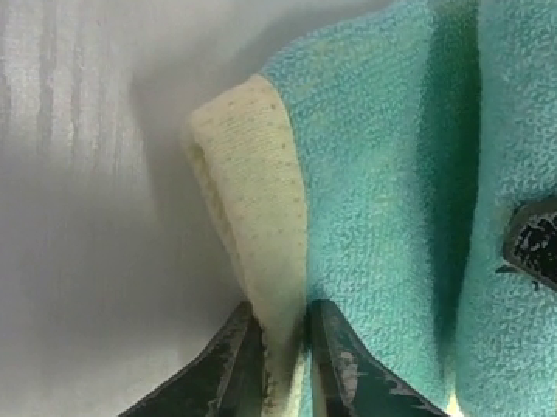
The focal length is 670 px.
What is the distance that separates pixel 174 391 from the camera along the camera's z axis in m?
0.09

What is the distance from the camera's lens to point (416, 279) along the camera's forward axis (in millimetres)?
154

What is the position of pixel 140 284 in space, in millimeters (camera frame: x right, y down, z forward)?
(-27, 15, 131)

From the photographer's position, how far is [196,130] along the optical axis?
0.12 metres

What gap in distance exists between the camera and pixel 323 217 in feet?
0.44

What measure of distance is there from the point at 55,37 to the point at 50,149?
0.059ft

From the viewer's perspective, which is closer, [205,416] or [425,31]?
[205,416]

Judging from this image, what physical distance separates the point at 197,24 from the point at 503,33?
0.179ft

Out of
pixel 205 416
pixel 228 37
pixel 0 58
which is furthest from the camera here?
pixel 228 37

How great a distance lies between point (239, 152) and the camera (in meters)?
0.12

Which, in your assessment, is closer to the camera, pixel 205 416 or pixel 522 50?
pixel 205 416

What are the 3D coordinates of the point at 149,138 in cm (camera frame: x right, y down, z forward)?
(-2.3, -1.3, 12.3)

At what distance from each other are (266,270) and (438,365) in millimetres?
63

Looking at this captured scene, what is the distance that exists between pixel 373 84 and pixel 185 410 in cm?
7.5

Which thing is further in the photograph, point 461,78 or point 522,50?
point 461,78

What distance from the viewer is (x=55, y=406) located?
0.418 ft

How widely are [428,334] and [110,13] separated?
0.334 ft

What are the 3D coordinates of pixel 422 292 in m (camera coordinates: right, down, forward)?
(0.034, 0.020, 0.155)

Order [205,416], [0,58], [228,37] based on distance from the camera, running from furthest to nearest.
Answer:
[228,37]
[0,58]
[205,416]

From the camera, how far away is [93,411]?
0.13 meters

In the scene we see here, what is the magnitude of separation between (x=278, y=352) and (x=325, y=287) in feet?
0.05

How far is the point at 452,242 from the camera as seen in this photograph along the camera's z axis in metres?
0.16

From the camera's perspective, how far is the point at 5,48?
103mm
